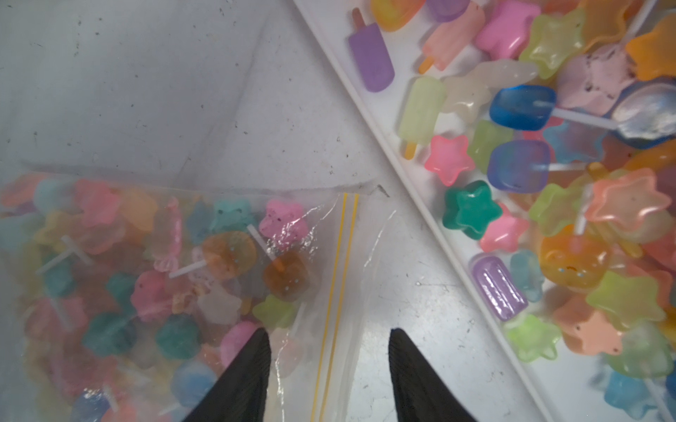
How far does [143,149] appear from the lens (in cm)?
13.4

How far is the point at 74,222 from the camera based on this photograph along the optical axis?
0.125 meters

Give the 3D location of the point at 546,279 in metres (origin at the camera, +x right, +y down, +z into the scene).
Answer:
(0.097, 0.030, 0.107)

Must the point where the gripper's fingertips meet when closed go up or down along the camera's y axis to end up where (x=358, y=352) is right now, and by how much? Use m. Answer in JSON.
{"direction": "down", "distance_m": 0.023}

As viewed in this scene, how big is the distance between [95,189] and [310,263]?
0.405 feet

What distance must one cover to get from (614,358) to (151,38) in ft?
0.886

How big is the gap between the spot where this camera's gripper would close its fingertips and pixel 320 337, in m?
0.038

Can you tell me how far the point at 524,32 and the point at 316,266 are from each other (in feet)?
0.426

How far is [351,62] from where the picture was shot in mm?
113

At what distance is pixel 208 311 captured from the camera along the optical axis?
11.9 centimetres

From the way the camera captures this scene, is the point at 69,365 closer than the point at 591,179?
No

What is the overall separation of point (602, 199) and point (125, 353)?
225 mm

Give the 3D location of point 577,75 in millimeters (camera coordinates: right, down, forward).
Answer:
(92, -47, 89)

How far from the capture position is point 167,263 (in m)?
0.118

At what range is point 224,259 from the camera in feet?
0.376

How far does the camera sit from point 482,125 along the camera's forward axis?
0.104 meters

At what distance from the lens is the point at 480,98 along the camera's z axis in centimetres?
10.5

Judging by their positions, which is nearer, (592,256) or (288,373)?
(592,256)

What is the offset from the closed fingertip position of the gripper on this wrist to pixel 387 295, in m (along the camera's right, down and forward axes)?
(0.028, -0.008, 0.028)

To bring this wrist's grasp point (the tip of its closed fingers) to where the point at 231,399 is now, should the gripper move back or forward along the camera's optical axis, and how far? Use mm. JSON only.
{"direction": "back", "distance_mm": 34}

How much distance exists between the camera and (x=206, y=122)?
129 millimetres

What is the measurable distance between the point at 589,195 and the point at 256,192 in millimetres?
144

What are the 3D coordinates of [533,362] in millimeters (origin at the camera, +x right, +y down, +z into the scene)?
(97, 70, 114)

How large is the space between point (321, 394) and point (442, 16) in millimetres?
185
